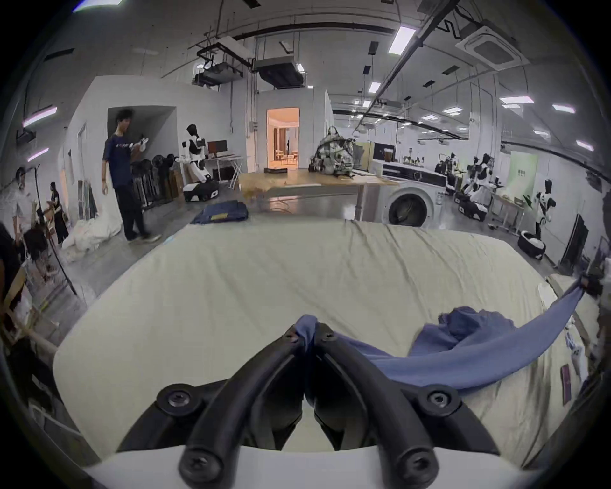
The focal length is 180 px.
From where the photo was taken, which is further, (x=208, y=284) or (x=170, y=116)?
(x=170, y=116)

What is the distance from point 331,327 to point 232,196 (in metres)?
3.611

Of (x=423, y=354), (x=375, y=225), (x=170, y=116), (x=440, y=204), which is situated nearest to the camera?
(x=423, y=354)

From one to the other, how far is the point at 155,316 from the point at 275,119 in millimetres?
7233

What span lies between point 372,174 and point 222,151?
5.004 metres

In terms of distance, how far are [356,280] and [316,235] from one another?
11.07 inches

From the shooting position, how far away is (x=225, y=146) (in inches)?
183.16

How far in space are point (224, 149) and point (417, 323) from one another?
5.920 meters

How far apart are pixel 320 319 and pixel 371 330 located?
4.49 inches

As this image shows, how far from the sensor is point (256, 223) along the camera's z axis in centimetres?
78.1

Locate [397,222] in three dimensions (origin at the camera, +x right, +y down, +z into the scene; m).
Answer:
(0.785, -0.190, 1.426)

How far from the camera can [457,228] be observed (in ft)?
8.417

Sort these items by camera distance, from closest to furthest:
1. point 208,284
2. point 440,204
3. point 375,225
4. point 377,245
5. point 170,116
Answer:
point 208,284, point 377,245, point 375,225, point 440,204, point 170,116

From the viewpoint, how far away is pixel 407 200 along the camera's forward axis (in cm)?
129.9

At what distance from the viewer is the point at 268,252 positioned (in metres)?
0.590

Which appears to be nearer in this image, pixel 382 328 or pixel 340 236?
pixel 382 328

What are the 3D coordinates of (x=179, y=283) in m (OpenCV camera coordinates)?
(-0.354, 0.108, 0.425)

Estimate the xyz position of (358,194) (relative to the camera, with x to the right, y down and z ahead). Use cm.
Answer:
(41.1, -39.1, 134.4)

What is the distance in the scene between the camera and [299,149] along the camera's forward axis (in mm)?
5622

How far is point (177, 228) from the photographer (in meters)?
2.157

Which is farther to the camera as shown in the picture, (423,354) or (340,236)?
(340,236)

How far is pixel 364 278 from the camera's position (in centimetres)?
49.8

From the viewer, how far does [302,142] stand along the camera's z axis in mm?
5493
